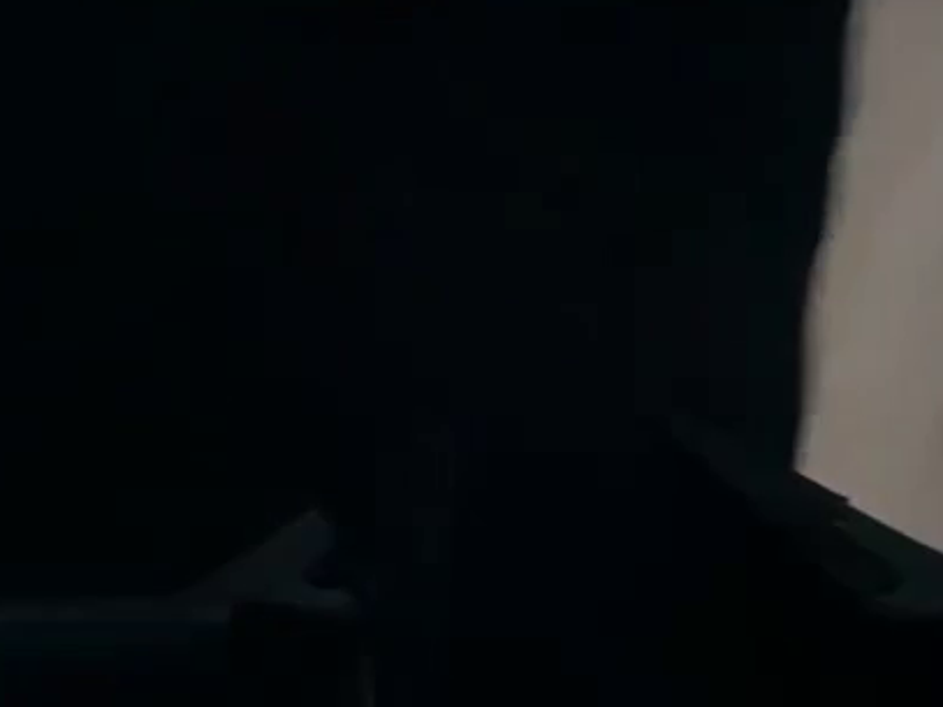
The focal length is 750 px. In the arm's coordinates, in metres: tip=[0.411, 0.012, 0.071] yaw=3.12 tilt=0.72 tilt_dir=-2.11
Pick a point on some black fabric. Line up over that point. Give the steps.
Black fabric: pixel (309, 207)
Going straight down, the gripper lands at: (412, 477)
Offset right in the image ≈ -0.028 m
Offset up in the image ≈ 0.061 m
Image right, in the arm's axes = (cos(yaw), sin(yaw)) = (cos(3.12), sin(3.12)) = (-1.000, 0.022)
Image up, in the arm's axes = (-sin(yaw), cos(yaw)) = (-0.022, -1.000)
Move = offset right × image right + offset up × image up = -0.028 × (-1.000, 0.022) + 0.061 × (-0.022, -1.000) = (0.027, -0.062) m
Goal = tip + move = (0.411, 0.012) + (0.027, -0.062) = (0.438, -0.050) m
Length of the move = √(0.027² + (-0.062)²) = 0.068 m
Already lined up (within 0.02 m)? 0.068 ≥ 0.02, so no
